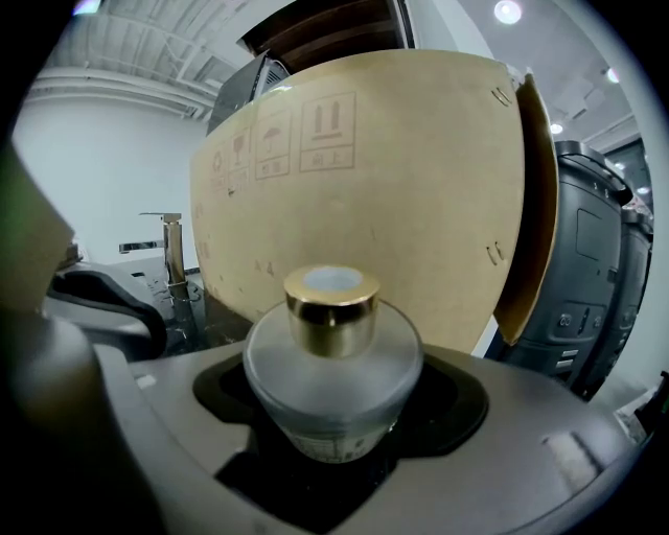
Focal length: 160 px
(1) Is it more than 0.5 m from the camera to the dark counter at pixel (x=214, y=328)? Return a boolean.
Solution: false
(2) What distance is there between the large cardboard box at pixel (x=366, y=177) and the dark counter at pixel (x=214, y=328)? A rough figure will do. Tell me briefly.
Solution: Best guess: 0.28 m.
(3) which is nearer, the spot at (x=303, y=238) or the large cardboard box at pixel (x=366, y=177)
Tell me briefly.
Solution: The large cardboard box at pixel (x=366, y=177) is nearer.
